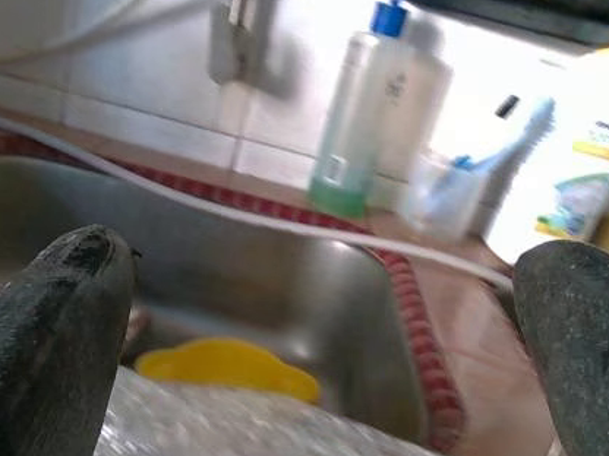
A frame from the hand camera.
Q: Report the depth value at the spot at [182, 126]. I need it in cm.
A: Somewhere near 62.9 centimeters.
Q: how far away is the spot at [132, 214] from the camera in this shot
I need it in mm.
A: I'd say 565 millimeters.
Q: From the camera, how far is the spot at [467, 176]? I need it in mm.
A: The camera is 565 millimeters from the spot at [467, 176].
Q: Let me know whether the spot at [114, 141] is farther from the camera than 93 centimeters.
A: No.
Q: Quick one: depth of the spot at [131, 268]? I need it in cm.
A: 9.8 centimeters or so.
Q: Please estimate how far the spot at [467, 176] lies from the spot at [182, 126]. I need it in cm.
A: approx 29.9 centimeters
